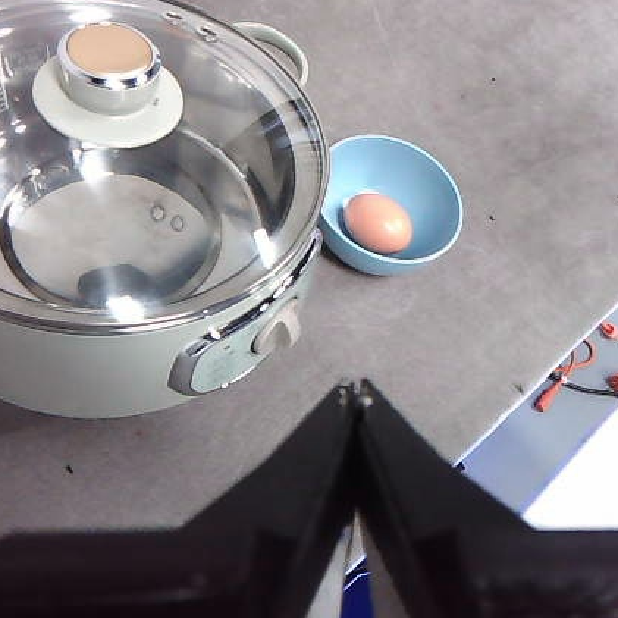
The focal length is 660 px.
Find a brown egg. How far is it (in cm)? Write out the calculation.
Position in the image: (376, 222)
Endpoints: (351, 197), (403, 248)
Apparent span = √((403 - 351)² + (248 - 197)²) = 73 px
Actual span ≈ 5.8 cm
Depth = focal length · actual span / apparent span = 660 · 5.8 / 73 = 52.4 cm
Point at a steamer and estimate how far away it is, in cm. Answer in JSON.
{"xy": [81, 339], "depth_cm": 31.1}
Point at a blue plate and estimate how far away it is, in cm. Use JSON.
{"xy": [439, 200], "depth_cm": 52.6}
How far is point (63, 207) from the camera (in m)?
0.434
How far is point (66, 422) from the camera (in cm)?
41.1
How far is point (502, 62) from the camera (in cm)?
71.4
